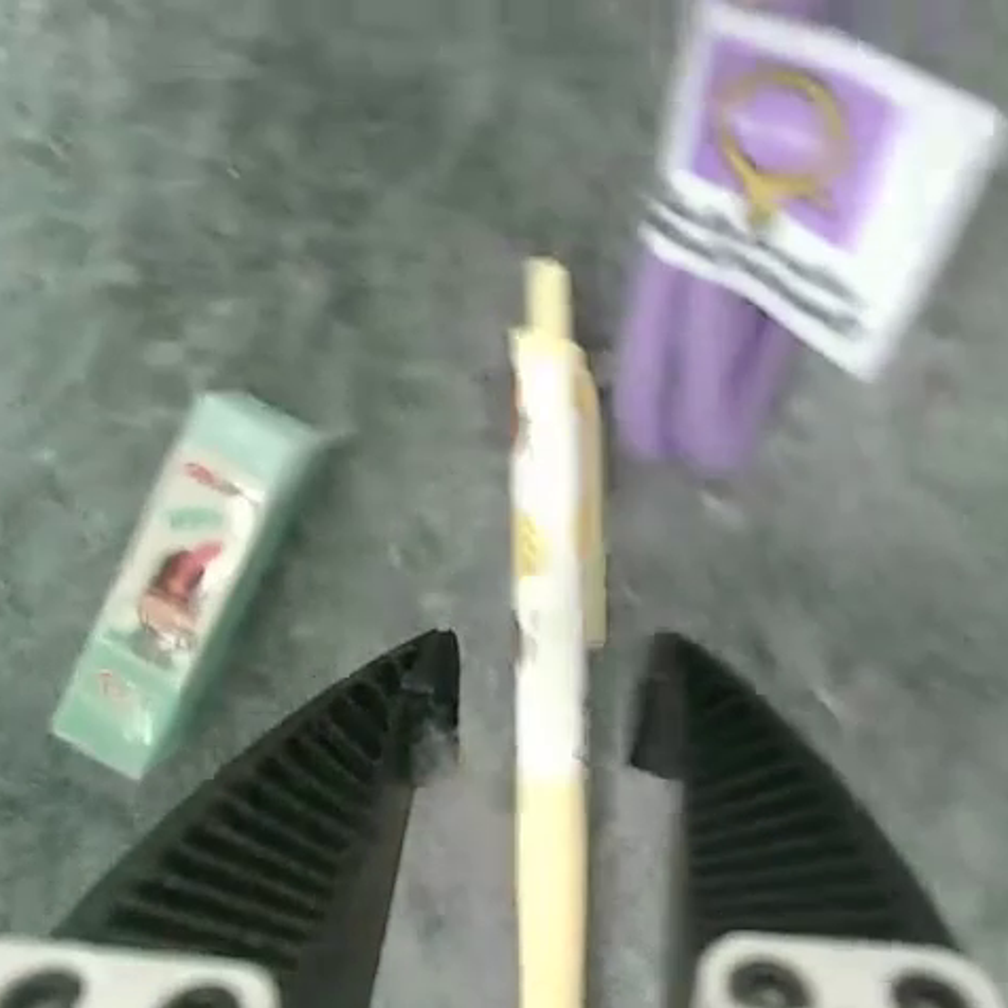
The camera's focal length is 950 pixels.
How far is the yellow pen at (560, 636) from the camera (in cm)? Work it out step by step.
Physical size: about 1.4 cm
Opposite edges: (520, 637), (603, 636)
Apparent size = sqrt((603 - 520)^2 + (637 - 636)^2) = 83 px
Distance from the camera = focal length * physical size / apparent size = 950 * 1.4 / 83 = 16.0 cm
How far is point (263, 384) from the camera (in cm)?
15.7
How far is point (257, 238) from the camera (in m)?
0.155
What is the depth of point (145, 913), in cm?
8.1
